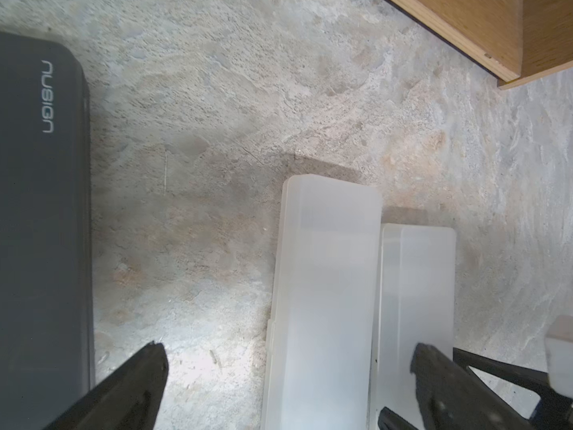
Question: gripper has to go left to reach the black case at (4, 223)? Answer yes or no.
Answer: Yes.

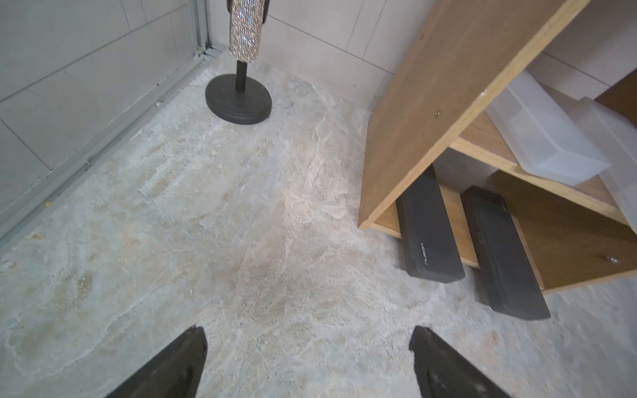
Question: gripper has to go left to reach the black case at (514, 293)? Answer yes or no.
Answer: No.

